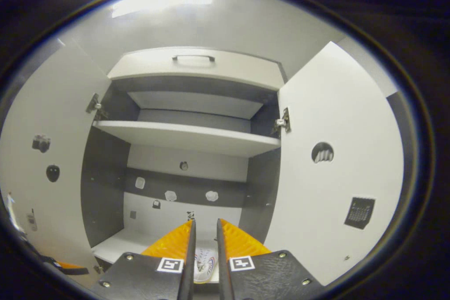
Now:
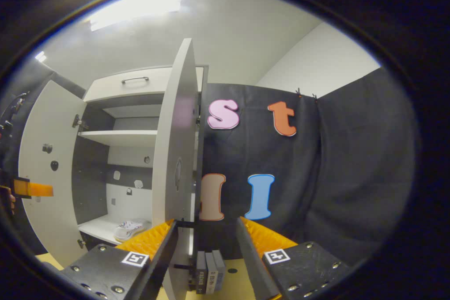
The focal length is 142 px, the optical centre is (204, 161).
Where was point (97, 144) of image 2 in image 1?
[116, 140]
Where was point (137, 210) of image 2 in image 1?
[166, 227]
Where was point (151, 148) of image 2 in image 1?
[189, 152]
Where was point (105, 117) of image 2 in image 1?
[130, 105]
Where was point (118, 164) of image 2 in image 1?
[142, 169]
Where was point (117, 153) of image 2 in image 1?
[141, 154]
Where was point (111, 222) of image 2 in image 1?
[133, 241]
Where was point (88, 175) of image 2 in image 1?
[102, 183]
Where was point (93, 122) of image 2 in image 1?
[113, 110]
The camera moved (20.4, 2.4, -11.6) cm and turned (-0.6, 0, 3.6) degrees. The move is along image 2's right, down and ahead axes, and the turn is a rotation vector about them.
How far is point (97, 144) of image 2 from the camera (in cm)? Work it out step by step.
Match in image 1: (116, 140)
Lens distortion: too large to triangulate
Depth ≈ 54.6 cm
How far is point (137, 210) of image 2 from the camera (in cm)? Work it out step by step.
Match in image 1: (166, 227)
Lens distortion: too large to triangulate
Depth ≈ 62.9 cm
